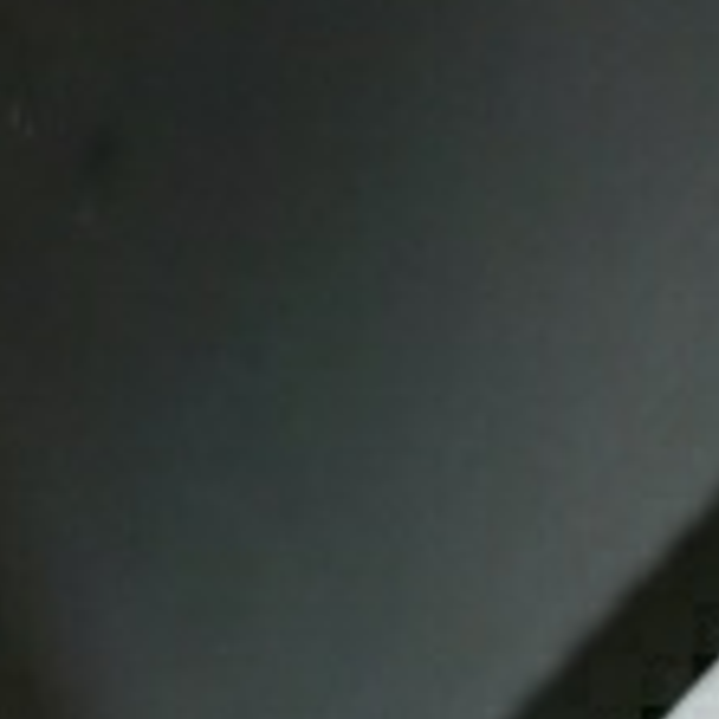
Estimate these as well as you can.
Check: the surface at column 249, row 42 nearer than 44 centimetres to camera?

yes

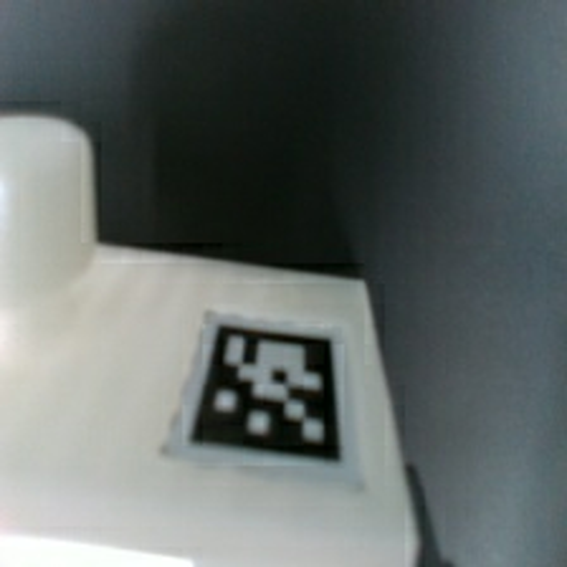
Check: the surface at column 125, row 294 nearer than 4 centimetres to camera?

no

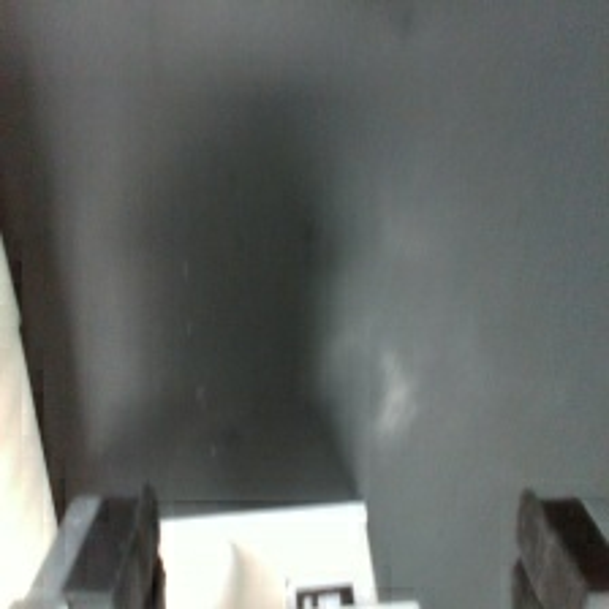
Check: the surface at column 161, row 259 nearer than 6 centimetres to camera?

no

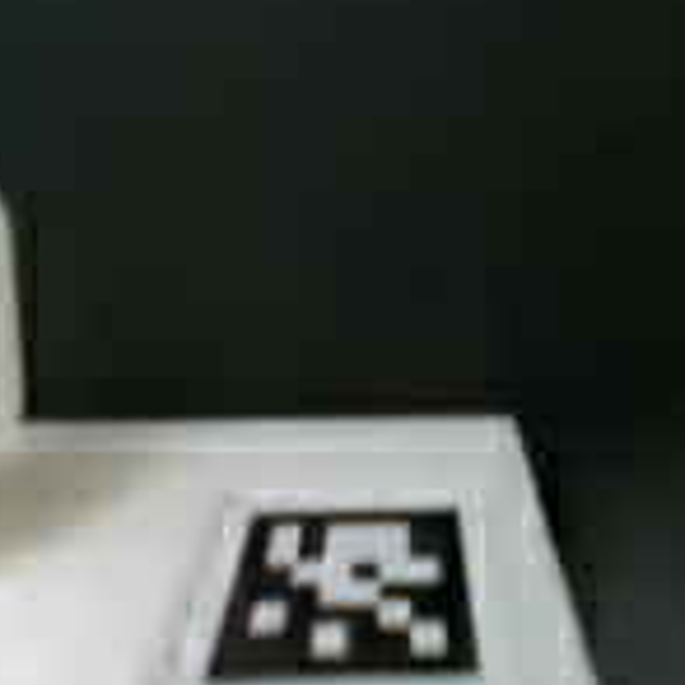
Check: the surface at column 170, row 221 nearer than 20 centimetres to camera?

yes

